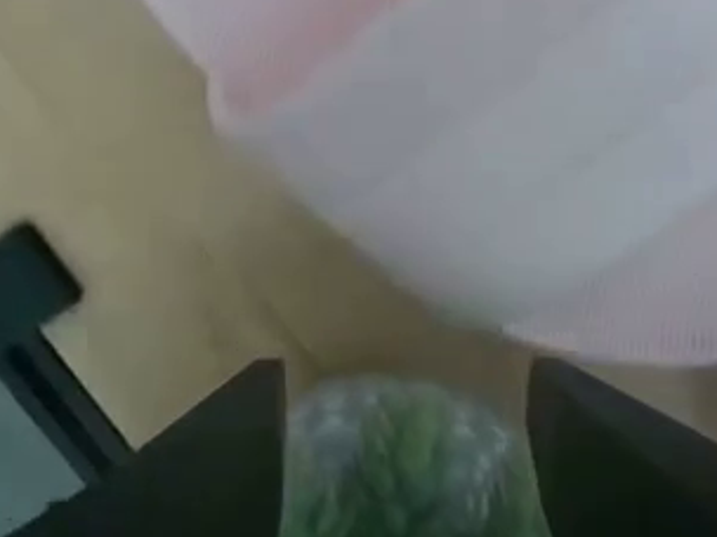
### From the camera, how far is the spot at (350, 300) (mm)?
204 mm

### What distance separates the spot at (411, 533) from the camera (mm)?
153 mm

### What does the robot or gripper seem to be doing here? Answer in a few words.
Holding or picking up something green

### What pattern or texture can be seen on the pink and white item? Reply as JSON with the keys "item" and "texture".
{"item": "pink and white item", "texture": "fine ribbed lines"}

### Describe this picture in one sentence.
A blurry close-up shows two dark gripper fingers on either side of a shiny green item, with a pink and white ribbed item above it and a dark-edged object to the left, over a tan surface.

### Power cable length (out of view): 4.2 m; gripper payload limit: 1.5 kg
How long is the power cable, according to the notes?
The power cable is 4.2 m long.

